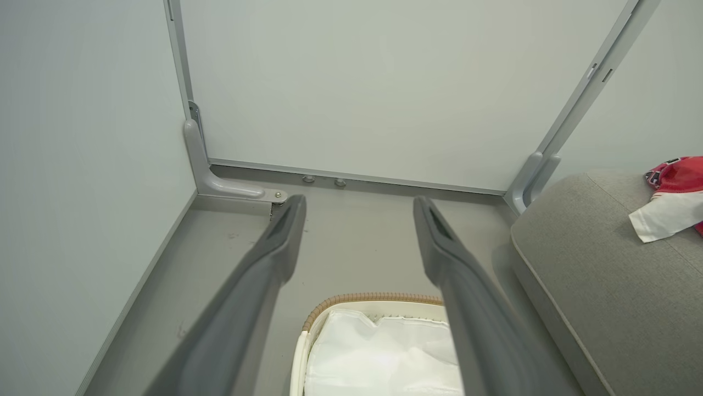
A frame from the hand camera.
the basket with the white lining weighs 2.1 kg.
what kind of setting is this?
it's a small area with a plain grey floor, closed in by pale panels.
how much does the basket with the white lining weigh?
2.1 kg
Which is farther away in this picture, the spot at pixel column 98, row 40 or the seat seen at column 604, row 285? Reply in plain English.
The seat seen at column 604, row 285 is the farther one.
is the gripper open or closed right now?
it's open
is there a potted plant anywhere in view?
no, there's no plant in view.
